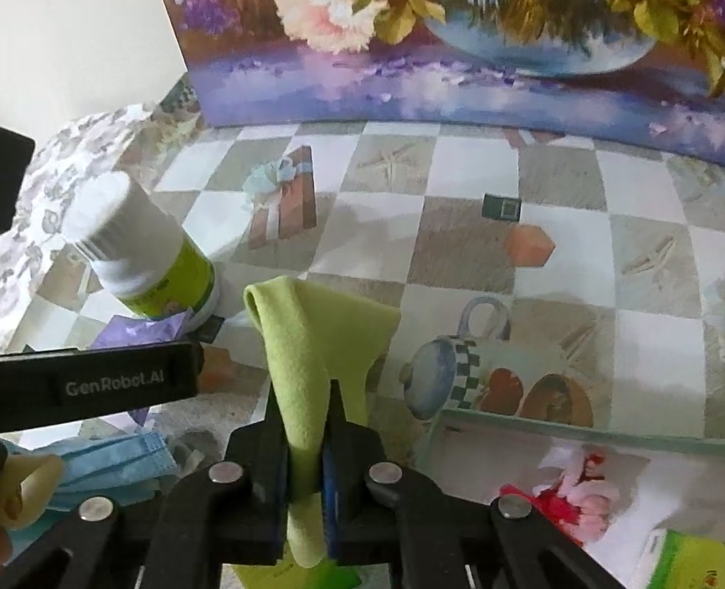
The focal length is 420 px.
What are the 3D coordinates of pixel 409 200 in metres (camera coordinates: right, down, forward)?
(0.032, -0.061, 0.274)

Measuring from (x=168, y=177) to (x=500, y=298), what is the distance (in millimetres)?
309

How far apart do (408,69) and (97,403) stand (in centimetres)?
29.6

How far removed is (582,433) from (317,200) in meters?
0.226

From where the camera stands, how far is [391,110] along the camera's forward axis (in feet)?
1.037

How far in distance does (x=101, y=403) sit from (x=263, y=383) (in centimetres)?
12.3

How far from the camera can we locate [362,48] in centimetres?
28.3

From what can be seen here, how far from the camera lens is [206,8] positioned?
0.281 meters

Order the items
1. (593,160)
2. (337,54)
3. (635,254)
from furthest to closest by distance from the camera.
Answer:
(337,54)
(593,160)
(635,254)

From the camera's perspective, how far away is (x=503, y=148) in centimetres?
28.3

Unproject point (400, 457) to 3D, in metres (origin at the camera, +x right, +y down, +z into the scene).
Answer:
(0.020, 0.079, 0.194)

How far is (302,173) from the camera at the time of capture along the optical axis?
31.2cm

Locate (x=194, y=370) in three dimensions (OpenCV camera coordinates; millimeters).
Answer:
(-58, 27, 136)

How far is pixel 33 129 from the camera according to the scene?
596mm

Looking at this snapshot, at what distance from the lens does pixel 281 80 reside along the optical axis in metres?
0.321

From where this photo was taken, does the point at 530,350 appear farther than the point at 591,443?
Yes

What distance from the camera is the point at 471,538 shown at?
0.224ft

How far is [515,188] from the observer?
26.1cm

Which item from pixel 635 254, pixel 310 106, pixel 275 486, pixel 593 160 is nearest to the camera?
pixel 275 486

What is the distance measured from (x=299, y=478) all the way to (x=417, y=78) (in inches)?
11.46

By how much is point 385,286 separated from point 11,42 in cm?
73.3

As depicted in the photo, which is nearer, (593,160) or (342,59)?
(593,160)

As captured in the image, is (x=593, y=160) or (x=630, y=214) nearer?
(x=630, y=214)
